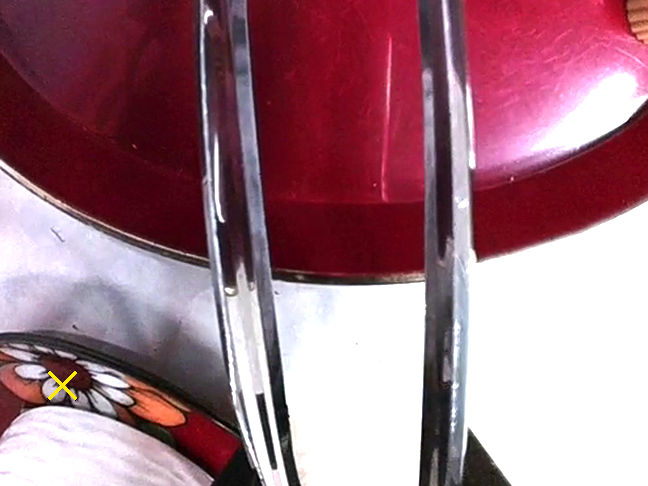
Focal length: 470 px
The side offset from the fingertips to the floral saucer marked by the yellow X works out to 0.10 metres left.
